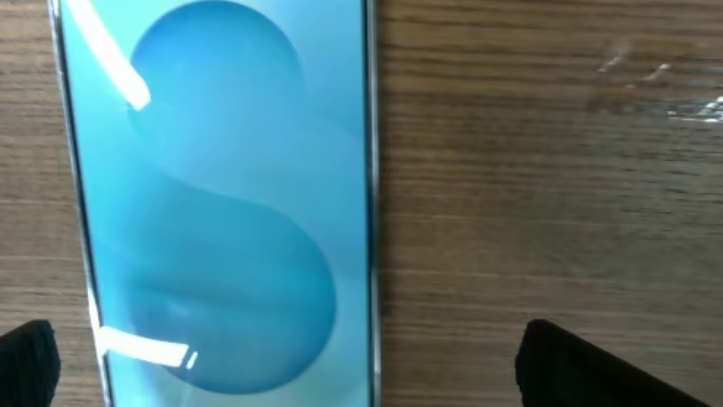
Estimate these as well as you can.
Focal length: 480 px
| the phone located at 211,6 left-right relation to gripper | left |
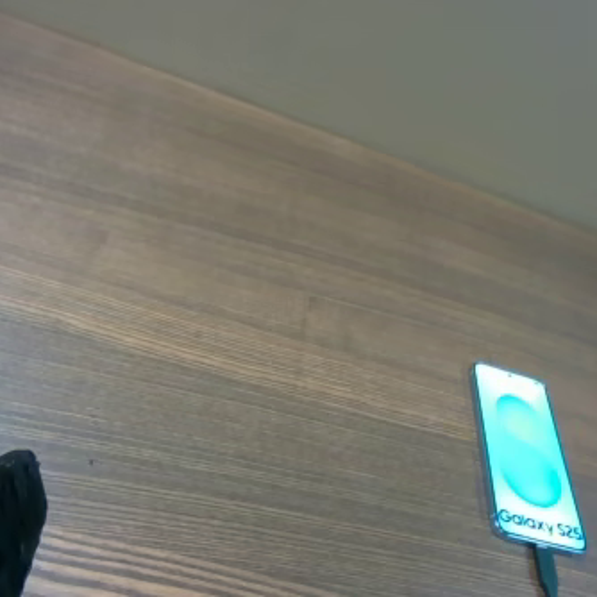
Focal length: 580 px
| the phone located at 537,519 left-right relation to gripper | right |
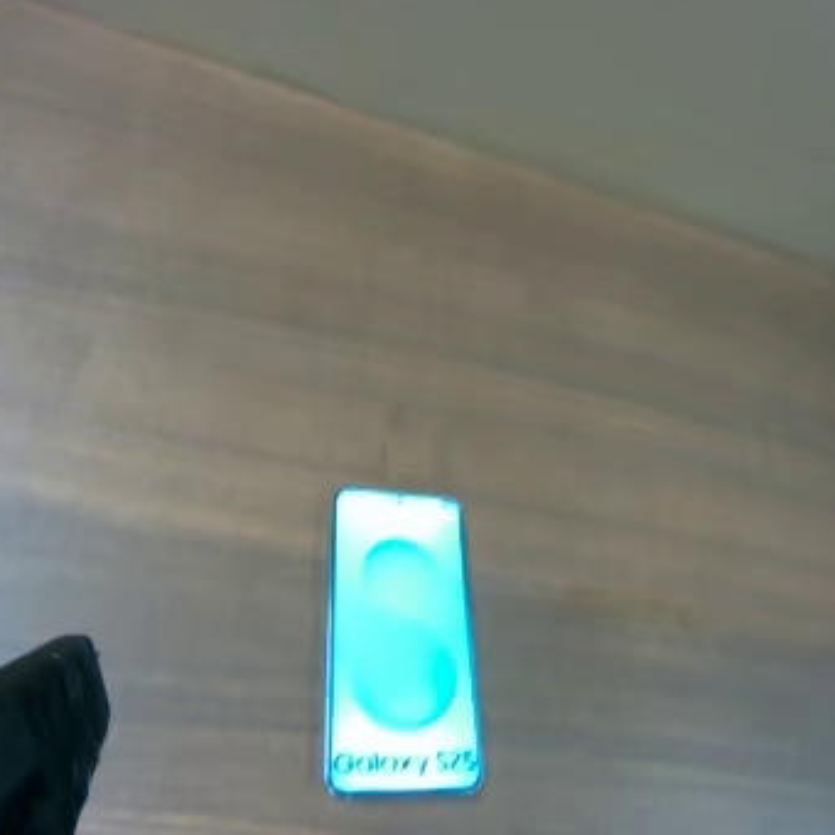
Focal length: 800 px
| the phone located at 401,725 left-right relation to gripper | left |
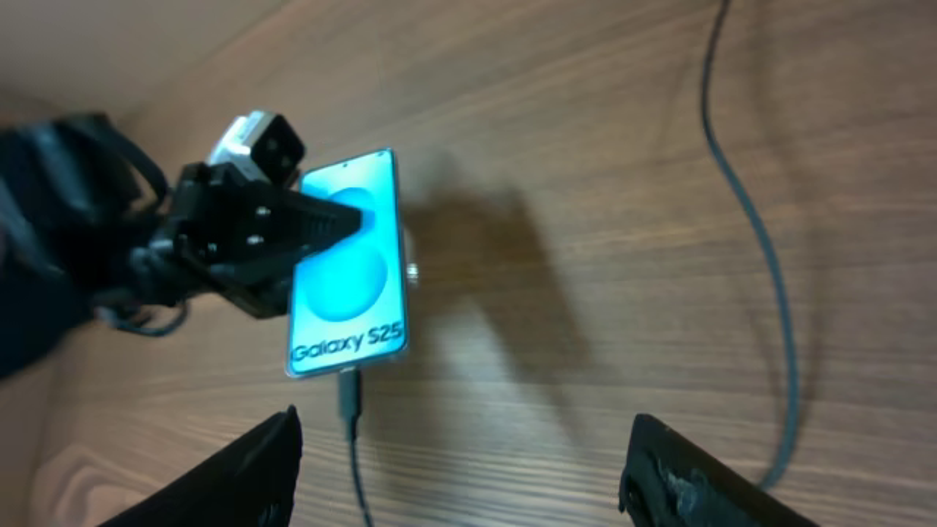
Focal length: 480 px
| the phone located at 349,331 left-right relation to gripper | left |
